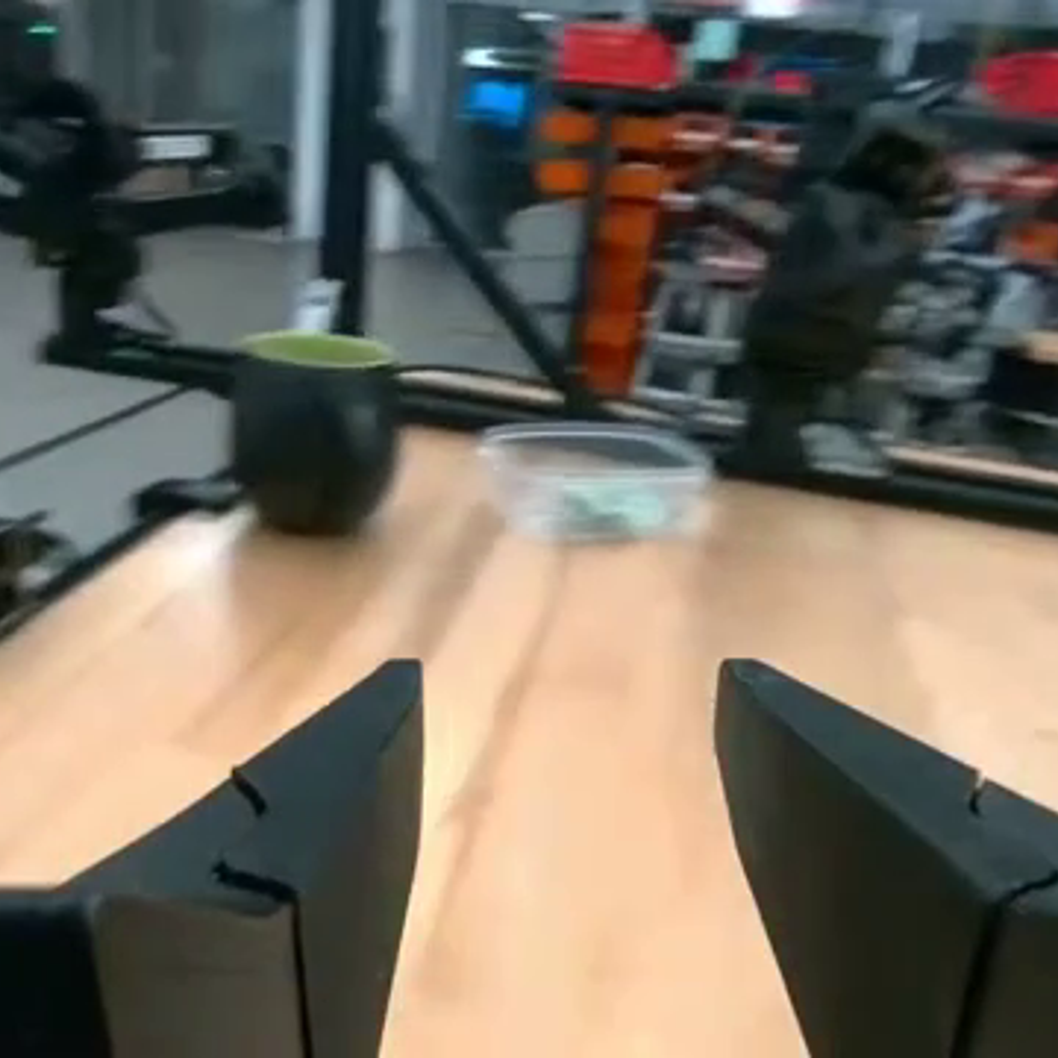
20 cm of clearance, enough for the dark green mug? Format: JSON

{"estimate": true}

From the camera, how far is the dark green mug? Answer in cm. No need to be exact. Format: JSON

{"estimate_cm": 51}

